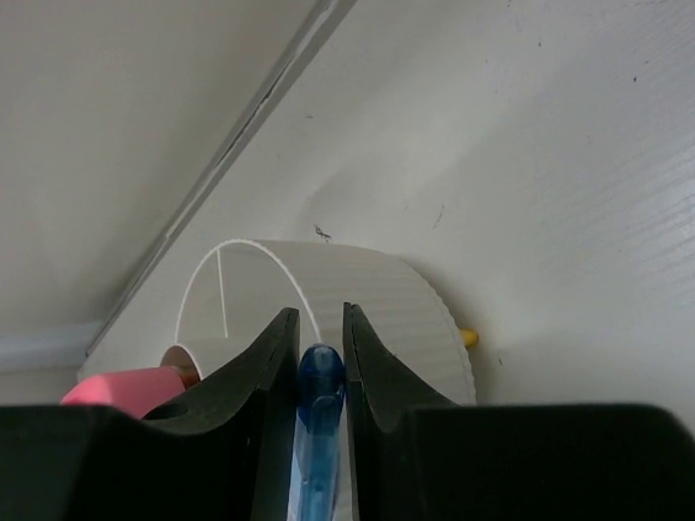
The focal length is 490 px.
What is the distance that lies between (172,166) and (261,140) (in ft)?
0.49

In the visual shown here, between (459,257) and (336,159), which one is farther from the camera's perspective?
(336,159)

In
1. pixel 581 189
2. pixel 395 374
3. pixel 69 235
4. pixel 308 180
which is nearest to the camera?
pixel 395 374

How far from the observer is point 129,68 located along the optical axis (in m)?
0.36

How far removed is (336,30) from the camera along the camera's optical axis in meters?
0.32

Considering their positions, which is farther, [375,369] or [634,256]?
[634,256]

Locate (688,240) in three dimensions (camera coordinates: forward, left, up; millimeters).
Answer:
(163, -115, 7)

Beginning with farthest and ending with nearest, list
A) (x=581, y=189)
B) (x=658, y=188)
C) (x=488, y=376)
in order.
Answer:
(x=488, y=376) > (x=581, y=189) > (x=658, y=188)

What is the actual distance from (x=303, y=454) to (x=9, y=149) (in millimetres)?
426

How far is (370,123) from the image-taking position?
0.949 ft

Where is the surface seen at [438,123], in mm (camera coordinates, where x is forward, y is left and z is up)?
(248, -47, 70)

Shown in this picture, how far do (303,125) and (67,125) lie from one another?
0.21 metres

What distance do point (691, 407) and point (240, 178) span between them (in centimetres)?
35.6

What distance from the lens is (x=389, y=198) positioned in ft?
0.91

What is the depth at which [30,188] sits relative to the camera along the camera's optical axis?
18.32 inches

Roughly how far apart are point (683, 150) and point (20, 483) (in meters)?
0.20

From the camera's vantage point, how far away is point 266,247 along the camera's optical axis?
0.20m

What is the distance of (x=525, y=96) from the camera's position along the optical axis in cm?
21.0

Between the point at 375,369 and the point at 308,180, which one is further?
the point at 308,180

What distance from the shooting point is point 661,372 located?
16.9 centimetres

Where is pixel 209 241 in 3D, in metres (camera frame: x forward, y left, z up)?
(0.472, 0.134, 0.019)

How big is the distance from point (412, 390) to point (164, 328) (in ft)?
1.77

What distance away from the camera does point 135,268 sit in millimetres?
702
